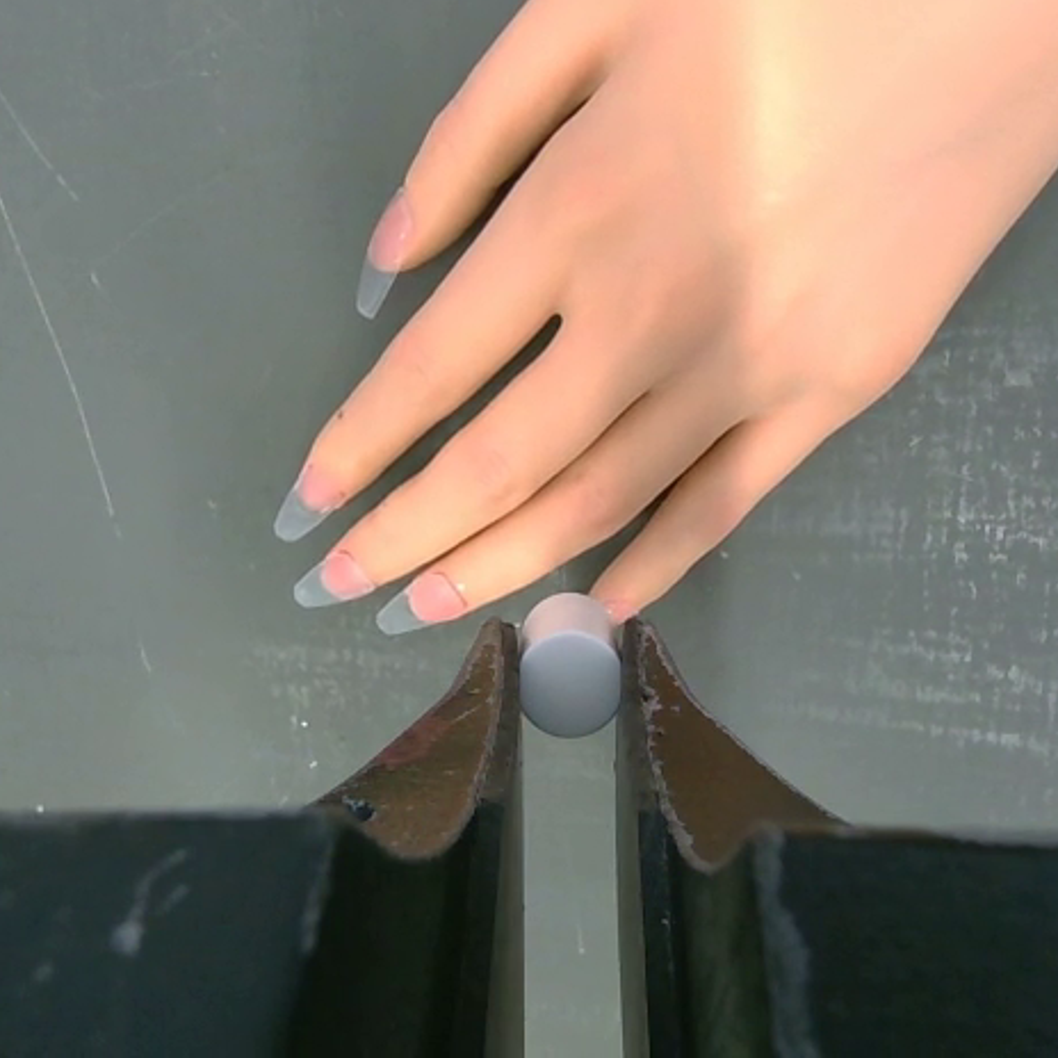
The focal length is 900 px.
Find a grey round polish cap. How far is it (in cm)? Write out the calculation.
Position in the image: (571, 660)
Edge pixels: (521, 665), (619, 665)
Size in pixels = 619 − 521 = 98 px
Physical size ≈ 1.4 cm
Depth = focal length × physical size ÷ size in pixels = 900 × 1.4 ÷ 98 = 12.9 cm
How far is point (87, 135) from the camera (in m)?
0.184
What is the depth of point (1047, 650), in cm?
16.9
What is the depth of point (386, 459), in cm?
17.4
